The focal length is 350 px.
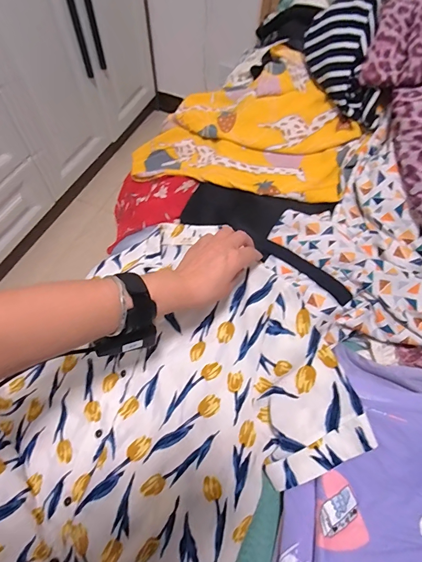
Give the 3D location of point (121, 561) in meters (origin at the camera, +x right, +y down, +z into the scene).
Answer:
(-0.099, 0.308, 0.384)

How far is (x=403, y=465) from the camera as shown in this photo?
376 millimetres

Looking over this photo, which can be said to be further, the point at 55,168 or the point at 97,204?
the point at 97,204

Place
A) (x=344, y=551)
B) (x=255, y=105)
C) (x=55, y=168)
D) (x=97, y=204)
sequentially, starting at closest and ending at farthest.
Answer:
(x=344, y=551) < (x=255, y=105) < (x=55, y=168) < (x=97, y=204)

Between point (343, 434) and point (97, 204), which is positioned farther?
point (97, 204)

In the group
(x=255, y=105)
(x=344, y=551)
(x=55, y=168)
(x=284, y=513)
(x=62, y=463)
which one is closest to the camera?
(x=344, y=551)

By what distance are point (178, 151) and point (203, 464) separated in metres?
0.544

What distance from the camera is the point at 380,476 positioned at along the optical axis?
1.255ft

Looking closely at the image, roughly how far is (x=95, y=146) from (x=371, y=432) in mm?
1343

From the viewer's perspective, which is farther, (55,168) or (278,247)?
(55,168)

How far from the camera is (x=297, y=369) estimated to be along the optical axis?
443 millimetres

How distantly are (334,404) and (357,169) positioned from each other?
0.350 meters

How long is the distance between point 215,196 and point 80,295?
1.167 ft

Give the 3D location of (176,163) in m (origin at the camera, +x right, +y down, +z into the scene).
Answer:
(-0.067, -0.229, 0.683)

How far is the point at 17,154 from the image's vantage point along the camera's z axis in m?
1.039

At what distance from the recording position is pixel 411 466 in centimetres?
37.4

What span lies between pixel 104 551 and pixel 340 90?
70.7cm

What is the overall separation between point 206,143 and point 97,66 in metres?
0.814

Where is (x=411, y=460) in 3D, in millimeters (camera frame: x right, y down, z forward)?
(215, 192, 375)

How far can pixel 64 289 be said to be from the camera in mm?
302

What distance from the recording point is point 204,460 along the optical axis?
434mm

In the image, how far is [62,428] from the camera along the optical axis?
46.6 cm

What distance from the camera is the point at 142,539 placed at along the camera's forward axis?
1.284 feet
